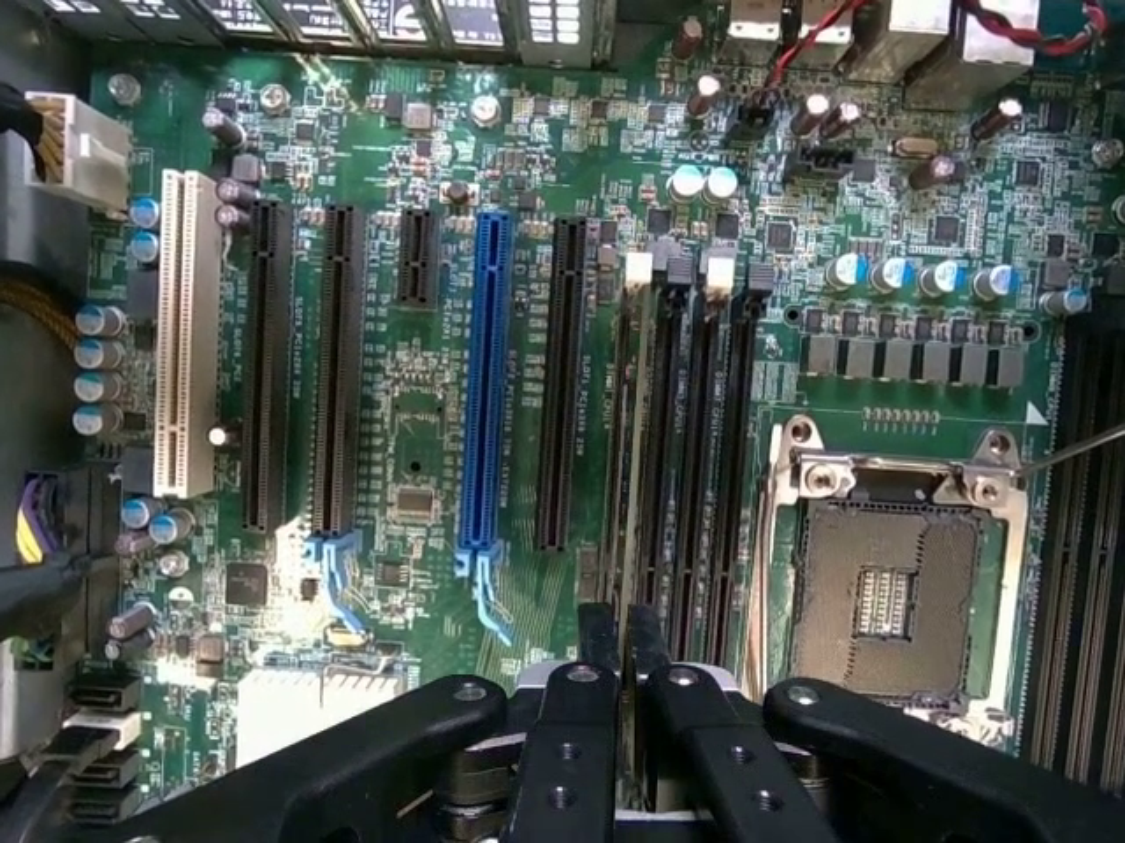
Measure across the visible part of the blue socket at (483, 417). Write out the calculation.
Physical size ≈ 9.0 cm
Opposite edges: (476, 552), (496, 210)
Size in pixels = √((496 - 476)² + (552 - 210)²) = 343 px
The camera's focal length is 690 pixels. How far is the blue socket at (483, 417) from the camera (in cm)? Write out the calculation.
Depth = focal length · physical size / size in pixels = 690 · 9.0 / 343 = 18.1 cm
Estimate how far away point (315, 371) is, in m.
0.192
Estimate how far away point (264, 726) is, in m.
0.192
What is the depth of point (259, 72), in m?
0.187
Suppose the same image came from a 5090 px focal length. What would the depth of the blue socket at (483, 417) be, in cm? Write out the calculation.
Depth = focal length · physical size / size in pixels = 5090 · 9.0 / 343 = 133.6 cm
